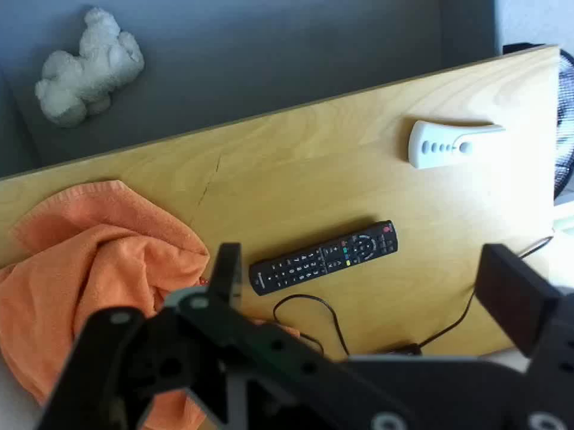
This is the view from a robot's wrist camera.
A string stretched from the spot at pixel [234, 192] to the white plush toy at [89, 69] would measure 292 mm.
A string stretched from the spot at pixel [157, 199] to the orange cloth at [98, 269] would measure 114 mm.
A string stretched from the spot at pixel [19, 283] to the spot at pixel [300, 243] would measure 355 mm.
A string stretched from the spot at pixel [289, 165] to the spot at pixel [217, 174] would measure 94 mm.
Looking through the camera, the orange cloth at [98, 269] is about 501 mm away.
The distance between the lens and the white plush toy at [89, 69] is 633 mm.
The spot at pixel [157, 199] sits 560 mm from the camera.
